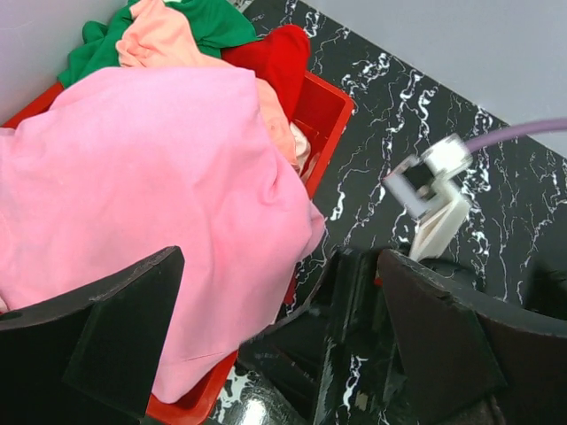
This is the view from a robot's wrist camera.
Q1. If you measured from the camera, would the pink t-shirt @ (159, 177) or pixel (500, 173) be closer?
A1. The pink t-shirt @ (159, 177).

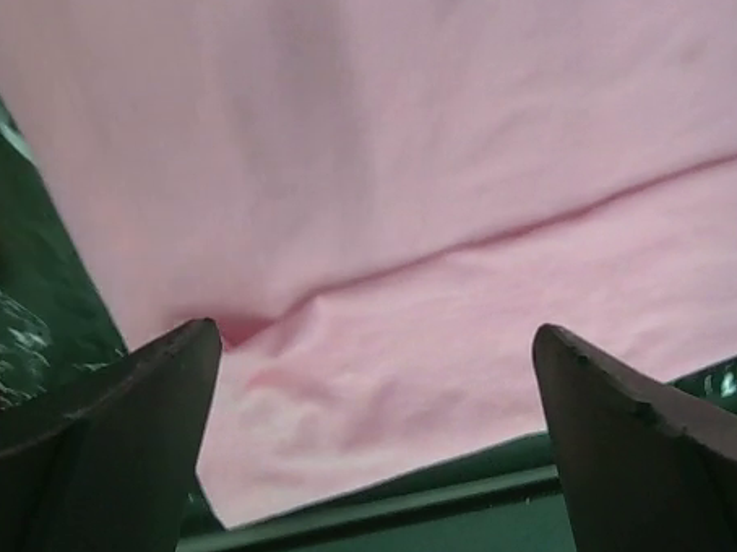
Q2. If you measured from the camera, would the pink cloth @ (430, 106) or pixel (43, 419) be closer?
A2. Pixel (43, 419).

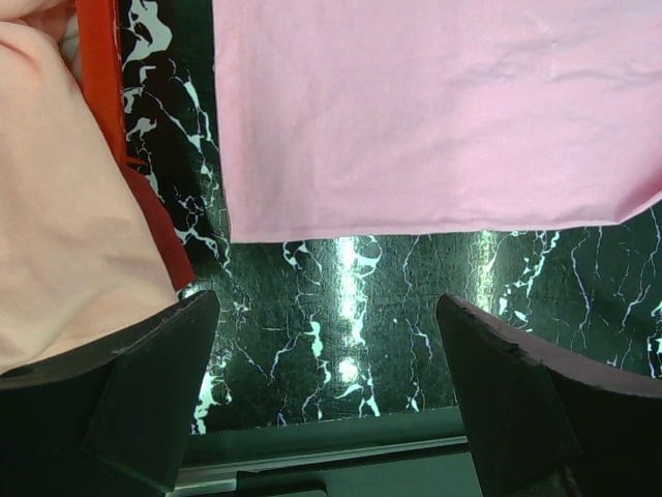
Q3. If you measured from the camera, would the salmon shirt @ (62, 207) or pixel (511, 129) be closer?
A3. The salmon shirt @ (62, 207).

